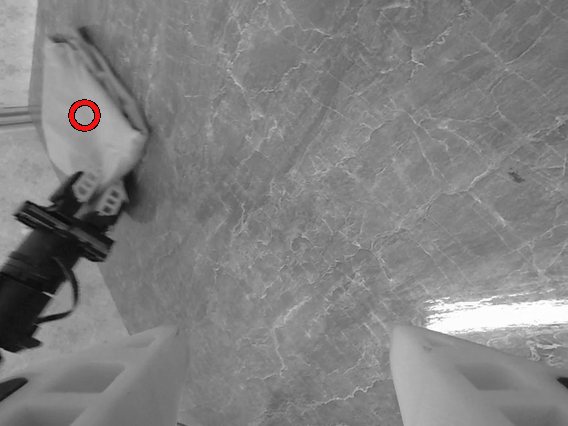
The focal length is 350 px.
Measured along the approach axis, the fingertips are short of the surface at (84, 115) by thirty-seven centimetres.
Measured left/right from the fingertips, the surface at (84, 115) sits twenty-five centimetres left.
